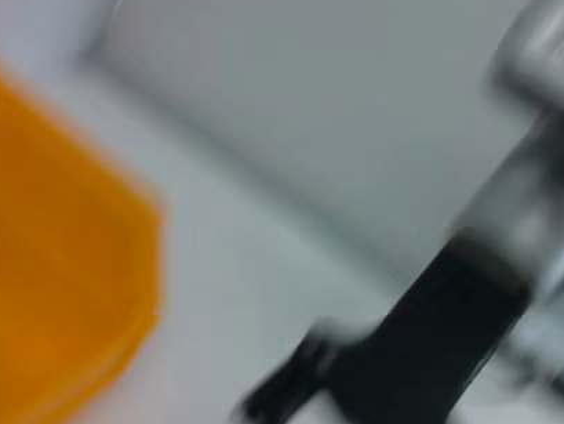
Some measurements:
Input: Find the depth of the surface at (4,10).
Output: Estimated at 625 mm.
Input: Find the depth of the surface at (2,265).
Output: Estimated at 515 mm.
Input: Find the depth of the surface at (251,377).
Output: Estimated at 554 mm.
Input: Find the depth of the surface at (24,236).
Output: Estimated at 510 mm.
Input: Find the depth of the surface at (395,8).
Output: Estimated at 730 mm.
